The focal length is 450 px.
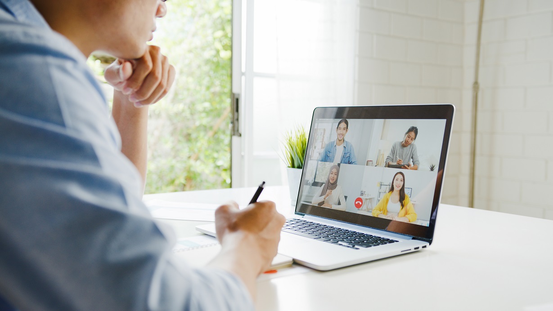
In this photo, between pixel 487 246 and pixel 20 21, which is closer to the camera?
pixel 20 21

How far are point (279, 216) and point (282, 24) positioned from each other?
1.95 meters

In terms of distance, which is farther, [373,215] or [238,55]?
[238,55]

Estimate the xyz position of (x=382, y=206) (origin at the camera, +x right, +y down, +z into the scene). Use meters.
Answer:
(0.20, 0.09, 0.83)

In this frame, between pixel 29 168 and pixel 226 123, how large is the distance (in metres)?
4.52

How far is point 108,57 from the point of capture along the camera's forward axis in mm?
2967

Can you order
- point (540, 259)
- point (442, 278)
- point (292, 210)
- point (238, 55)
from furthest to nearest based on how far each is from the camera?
point (238, 55)
point (292, 210)
point (540, 259)
point (442, 278)

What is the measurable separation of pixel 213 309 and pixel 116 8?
0.35 meters

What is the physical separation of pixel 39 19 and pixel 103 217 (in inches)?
8.1

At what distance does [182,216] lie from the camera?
105 centimetres

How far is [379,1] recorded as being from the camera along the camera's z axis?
271cm

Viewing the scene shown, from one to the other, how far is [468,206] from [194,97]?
2.91 m

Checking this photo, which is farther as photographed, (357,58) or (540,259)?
(357,58)

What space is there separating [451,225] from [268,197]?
535 mm

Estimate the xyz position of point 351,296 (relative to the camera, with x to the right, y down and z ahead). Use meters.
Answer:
(0.09, 0.17, 0.55)

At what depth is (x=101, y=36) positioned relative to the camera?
20.1 inches

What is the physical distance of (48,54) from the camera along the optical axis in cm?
33

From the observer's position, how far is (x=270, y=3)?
2.42 m

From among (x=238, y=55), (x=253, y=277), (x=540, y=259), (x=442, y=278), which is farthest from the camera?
(x=238, y=55)

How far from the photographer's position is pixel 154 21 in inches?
24.0

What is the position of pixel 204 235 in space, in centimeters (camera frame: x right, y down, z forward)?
(-14, 15, 87)

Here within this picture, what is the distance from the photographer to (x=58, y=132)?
1.01 feet

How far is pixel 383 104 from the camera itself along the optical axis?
9.12ft
